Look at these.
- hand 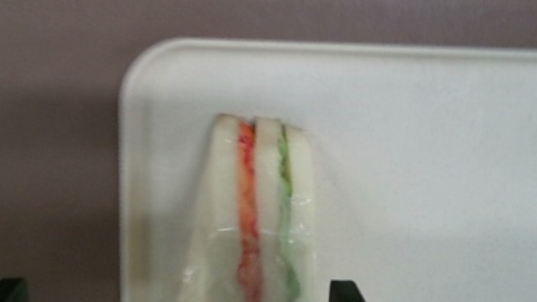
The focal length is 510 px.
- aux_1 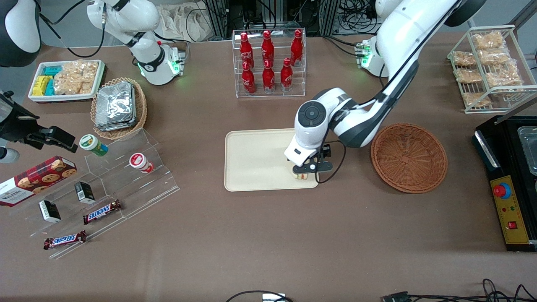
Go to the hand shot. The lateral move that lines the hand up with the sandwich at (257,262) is 3cm to the right.
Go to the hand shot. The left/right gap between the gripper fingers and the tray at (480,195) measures 15cm to the right.
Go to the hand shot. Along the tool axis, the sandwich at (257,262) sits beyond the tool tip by 6cm.
